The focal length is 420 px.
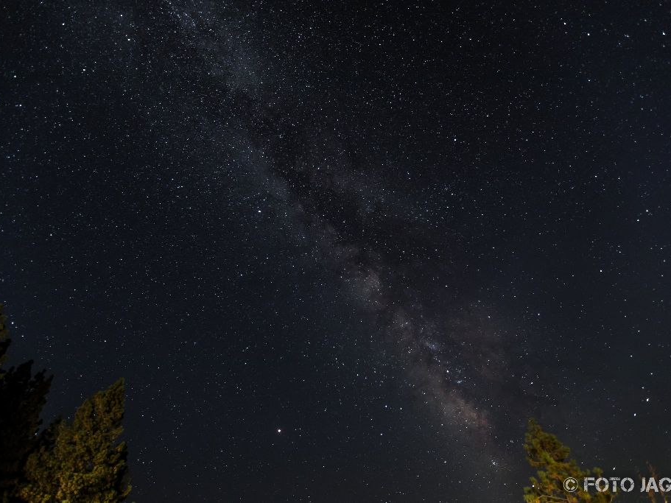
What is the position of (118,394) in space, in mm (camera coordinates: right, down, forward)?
(-7310, 4830, 14139)

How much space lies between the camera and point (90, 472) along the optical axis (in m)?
12.6

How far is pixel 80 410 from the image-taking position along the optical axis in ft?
44.1

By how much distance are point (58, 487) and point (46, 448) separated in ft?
4.11

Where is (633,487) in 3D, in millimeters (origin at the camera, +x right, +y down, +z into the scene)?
(12270, 9756, 17382)

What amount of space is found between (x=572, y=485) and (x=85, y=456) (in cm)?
1462

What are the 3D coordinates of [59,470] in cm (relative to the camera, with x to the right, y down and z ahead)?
(-818, 650, 1244)

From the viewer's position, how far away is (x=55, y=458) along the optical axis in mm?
12546

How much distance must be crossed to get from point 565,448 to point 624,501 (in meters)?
38.8

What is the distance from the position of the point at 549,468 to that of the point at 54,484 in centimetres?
1472

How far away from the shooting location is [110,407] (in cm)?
1372

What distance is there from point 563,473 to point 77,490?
14.3m

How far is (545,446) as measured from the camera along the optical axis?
13113 mm

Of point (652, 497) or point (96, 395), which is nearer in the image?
point (96, 395)

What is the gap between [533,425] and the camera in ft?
44.5

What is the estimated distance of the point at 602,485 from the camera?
12.2 meters

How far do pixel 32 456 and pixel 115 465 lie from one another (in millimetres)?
2266

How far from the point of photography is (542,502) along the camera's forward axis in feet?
41.8

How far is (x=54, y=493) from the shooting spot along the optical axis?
12.2 metres
